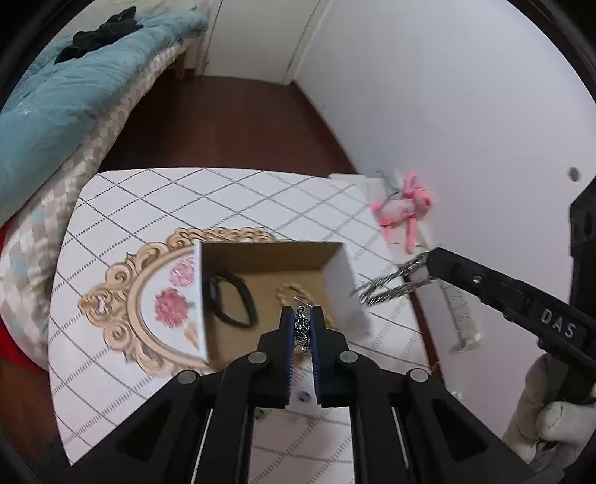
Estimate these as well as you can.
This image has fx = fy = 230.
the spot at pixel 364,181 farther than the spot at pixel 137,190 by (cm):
61.5
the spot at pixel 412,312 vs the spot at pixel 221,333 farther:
spot at pixel 412,312
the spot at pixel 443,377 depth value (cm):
73.4
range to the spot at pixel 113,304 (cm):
20.2
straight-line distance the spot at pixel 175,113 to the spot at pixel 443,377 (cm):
201.0
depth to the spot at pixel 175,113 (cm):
107.7
